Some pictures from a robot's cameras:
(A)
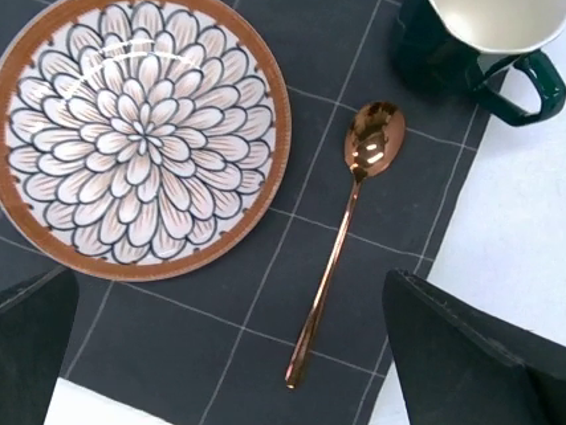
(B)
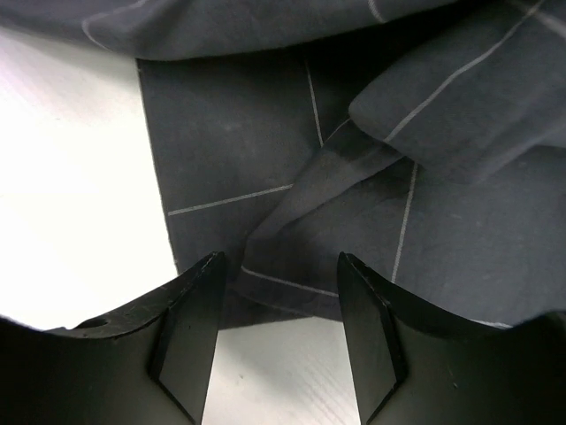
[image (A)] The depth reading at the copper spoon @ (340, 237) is 0.37 m.
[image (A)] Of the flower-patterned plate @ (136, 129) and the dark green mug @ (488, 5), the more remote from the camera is the flower-patterned plate.
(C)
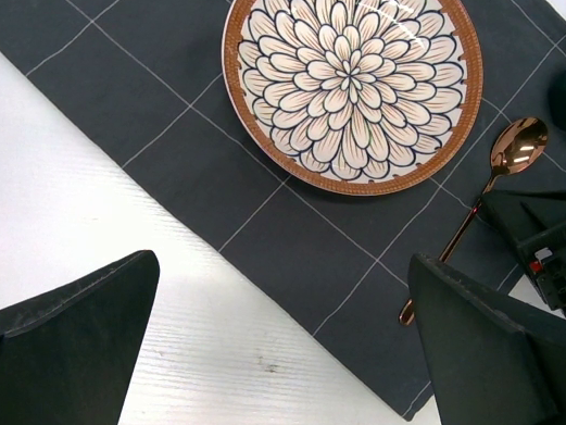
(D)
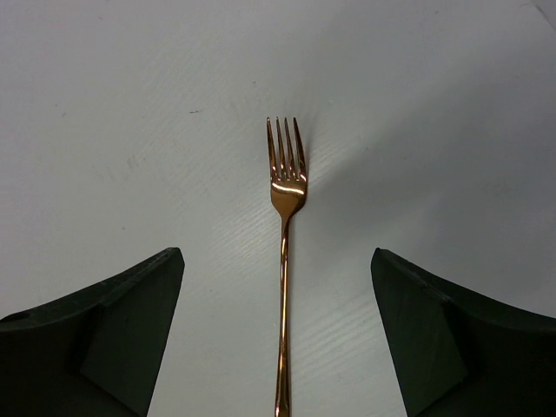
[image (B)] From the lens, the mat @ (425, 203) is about 0.16 m away.
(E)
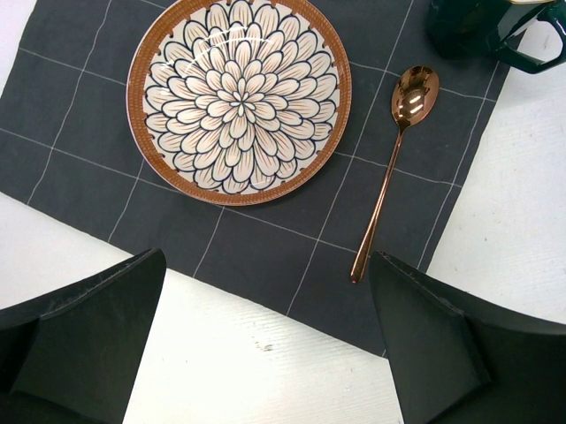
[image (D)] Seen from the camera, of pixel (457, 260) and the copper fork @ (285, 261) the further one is the copper fork @ (285, 261).
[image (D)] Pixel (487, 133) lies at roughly 0.18 m from the camera.
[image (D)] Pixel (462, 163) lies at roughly 0.18 m from the camera.
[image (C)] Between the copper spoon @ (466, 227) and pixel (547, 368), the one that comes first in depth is pixel (547, 368).
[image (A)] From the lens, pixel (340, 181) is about 0.37 m away.
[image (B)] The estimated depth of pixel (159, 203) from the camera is 0.16 m.
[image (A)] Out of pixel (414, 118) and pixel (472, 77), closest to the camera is pixel (472, 77).
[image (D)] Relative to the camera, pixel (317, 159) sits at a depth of 0.21 m.
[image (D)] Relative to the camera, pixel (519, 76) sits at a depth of 0.17 m.
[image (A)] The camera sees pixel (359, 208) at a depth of 0.37 m.
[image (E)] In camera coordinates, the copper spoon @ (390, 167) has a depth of 0.33 m.
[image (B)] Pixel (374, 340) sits 0.09 m from the camera.
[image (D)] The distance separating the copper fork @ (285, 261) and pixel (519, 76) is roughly 0.16 m.
